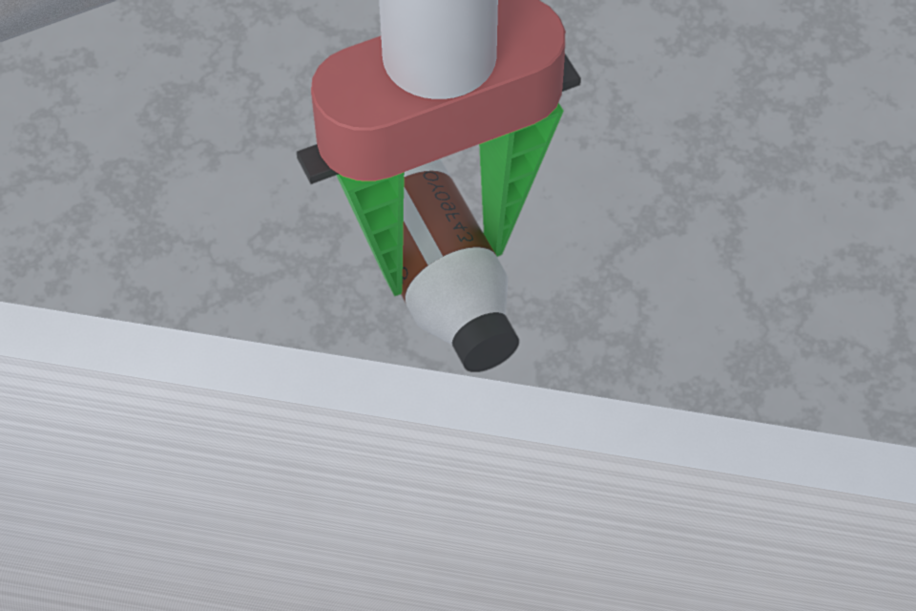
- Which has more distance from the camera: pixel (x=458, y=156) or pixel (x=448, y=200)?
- Pixel (x=458, y=156)
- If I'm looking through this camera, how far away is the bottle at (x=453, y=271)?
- Approx. 86.8 centimetres
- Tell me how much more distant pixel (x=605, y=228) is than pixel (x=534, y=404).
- Approx. 135.0 centimetres
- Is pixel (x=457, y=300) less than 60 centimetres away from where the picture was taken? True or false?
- False
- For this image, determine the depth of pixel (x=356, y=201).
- Approx. 79.5 centimetres
